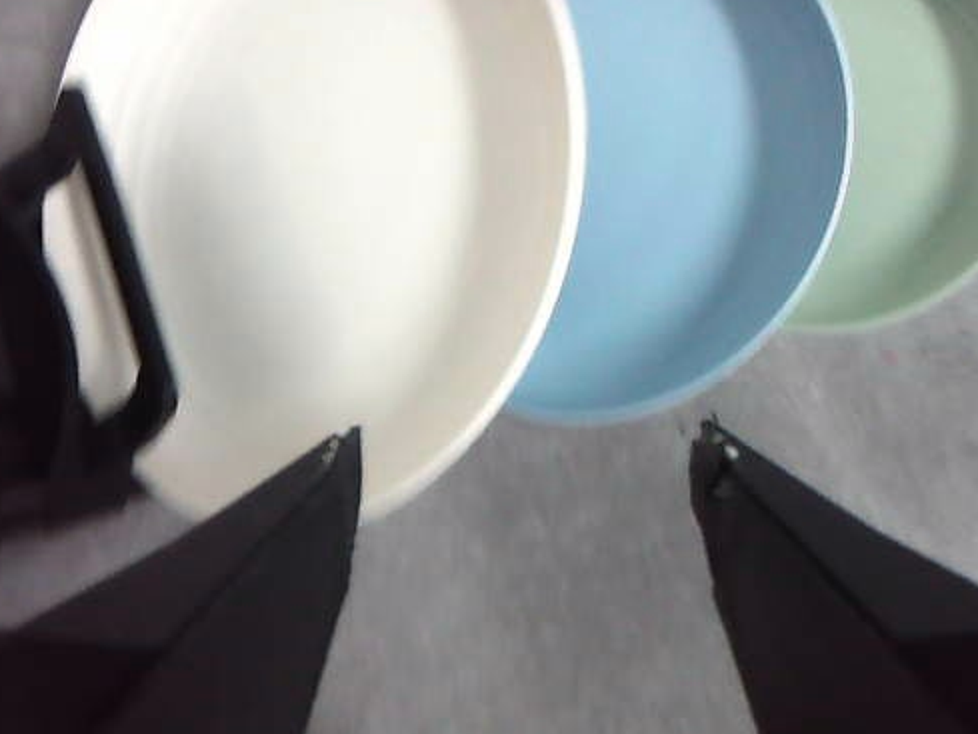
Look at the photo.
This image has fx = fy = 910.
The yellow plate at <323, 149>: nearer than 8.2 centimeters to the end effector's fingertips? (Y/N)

N

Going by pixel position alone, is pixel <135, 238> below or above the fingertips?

above

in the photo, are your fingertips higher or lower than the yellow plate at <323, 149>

lower

